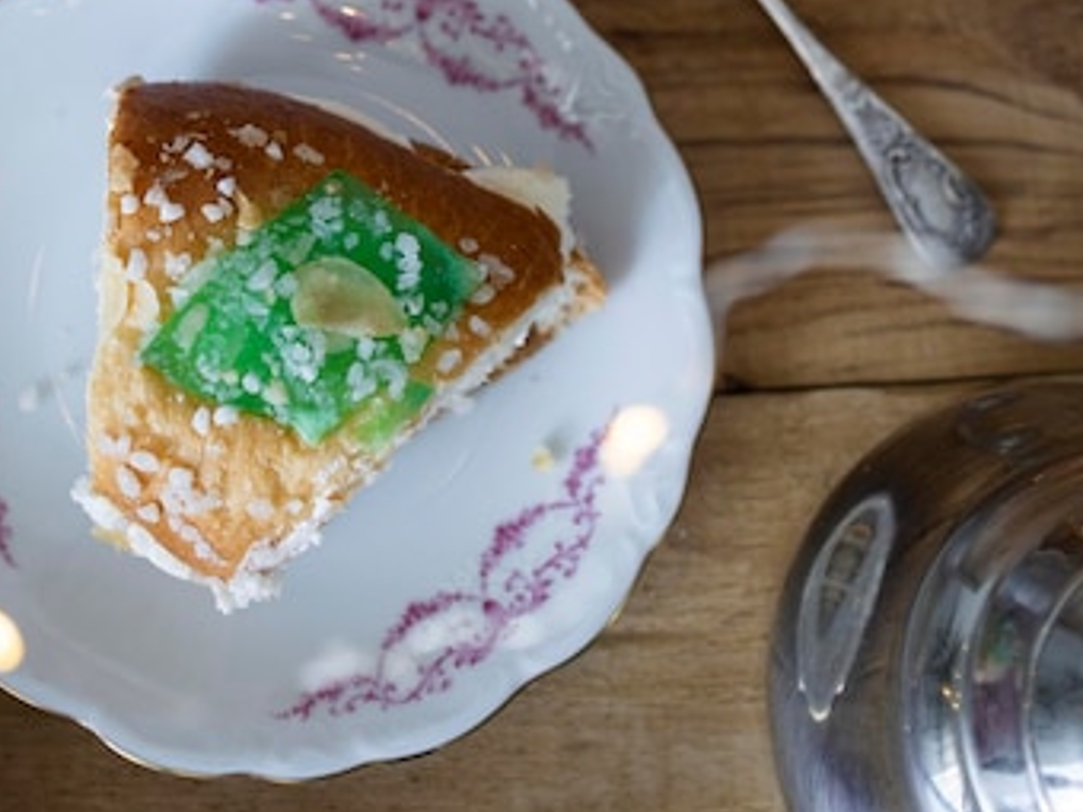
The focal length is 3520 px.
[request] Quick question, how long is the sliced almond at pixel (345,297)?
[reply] 20 millimetres
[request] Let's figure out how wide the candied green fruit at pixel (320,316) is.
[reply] 45 millimetres
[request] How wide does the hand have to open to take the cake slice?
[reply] 80 millimetres
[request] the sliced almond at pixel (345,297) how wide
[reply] 13 millimetres
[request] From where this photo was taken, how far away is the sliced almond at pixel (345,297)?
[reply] 633 millimetres
